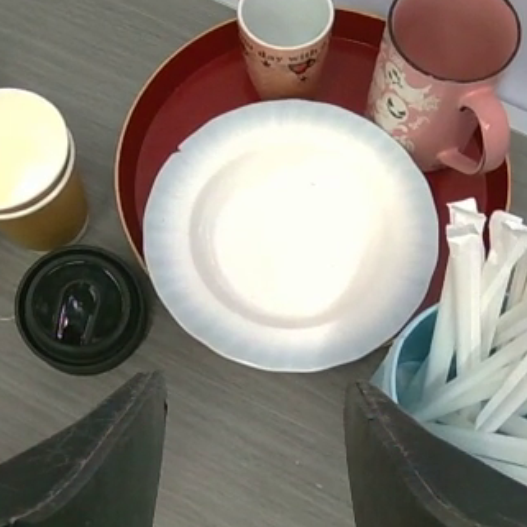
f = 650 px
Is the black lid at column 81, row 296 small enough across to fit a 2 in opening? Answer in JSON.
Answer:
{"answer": false}
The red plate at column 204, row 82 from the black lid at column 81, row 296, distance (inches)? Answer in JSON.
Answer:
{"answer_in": 8.7}
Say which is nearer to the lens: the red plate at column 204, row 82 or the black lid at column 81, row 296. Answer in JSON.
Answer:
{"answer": "black lid"}
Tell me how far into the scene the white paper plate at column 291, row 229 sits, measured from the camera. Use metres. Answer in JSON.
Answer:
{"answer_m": 0.487}
